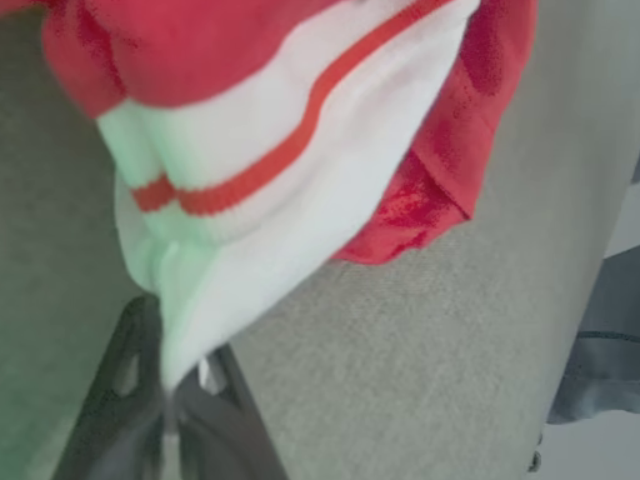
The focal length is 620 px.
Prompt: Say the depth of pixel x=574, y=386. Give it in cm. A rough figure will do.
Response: 70cm

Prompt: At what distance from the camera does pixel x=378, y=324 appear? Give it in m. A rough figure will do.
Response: 0.16m

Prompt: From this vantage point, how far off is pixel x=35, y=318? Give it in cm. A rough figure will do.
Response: 10cm

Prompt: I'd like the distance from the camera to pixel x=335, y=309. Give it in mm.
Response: 151mm

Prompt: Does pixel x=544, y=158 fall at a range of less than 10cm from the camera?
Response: no

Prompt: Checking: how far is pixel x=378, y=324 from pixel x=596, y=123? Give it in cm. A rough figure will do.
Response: 18cm

